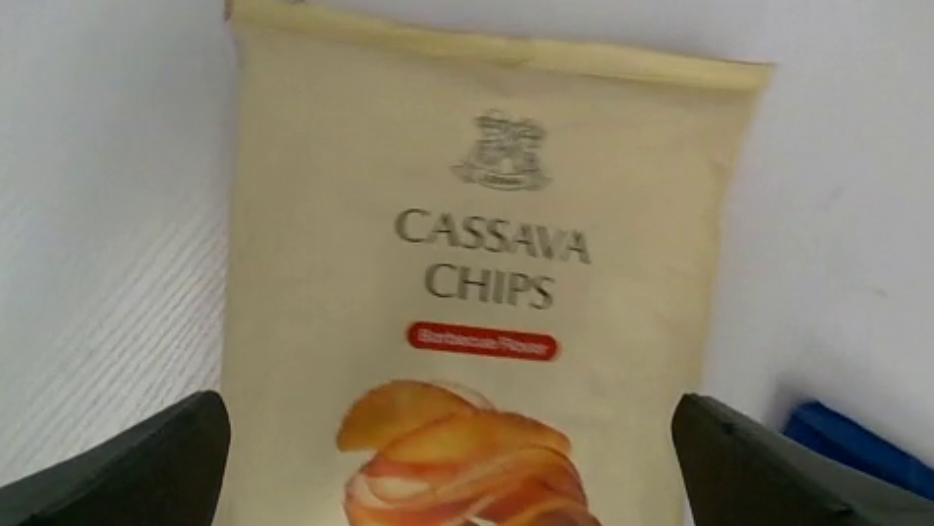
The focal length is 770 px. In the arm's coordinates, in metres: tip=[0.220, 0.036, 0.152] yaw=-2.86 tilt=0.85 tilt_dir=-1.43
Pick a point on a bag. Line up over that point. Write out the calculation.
Bag: pixel (473, 219)
Spot straight below the gripper: (409, 367)
Error right in the picture ≈ 0.021 m
Error up in the picture ≈ 0.049 m
Picture right, in the arm's axes = (cos(yaw), sin(yaw)) = (cos(-2.86), sin(-2.86)) = (-0.961, -0.278)
Picture up, in the arm's axes = (-sin(yaw), cos(yaw)) = (0.278, -0.961)
Move = error right * picture right + error up * picture up = 0.021 * (-0.961, -0.278) + 0.049 * (0.278, -0.961) = (-0.007, -0.053) m
Goal = tip + move = (0.220, 0.036) + (-0.007, -0.053) = (0.213, -0.017) m
Distance to move = sqrt((-0.007)^2 + (-0.053)^2) = 0.053 m
Lined up to begin with (within 0.02 m)? 0.053 >= 0.02, so no
